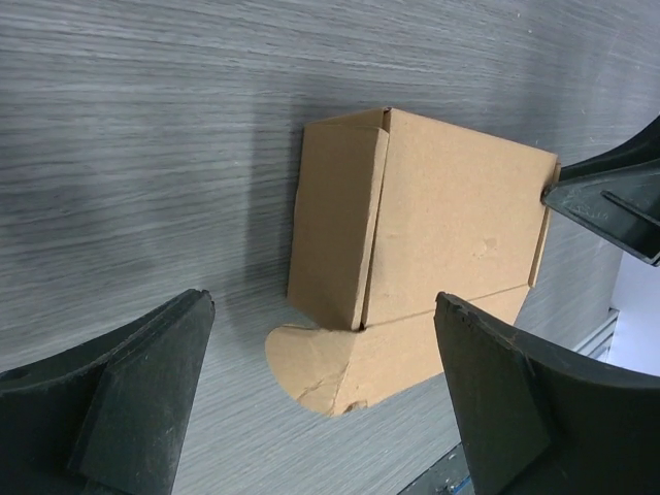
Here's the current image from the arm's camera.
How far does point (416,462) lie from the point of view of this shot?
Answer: ~35.0 cm
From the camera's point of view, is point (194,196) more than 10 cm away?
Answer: yep
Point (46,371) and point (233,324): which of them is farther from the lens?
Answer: point (233,324)
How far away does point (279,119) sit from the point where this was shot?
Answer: ~18.3 cm
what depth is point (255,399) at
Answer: ~21.4 cm
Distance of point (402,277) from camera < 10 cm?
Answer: nope
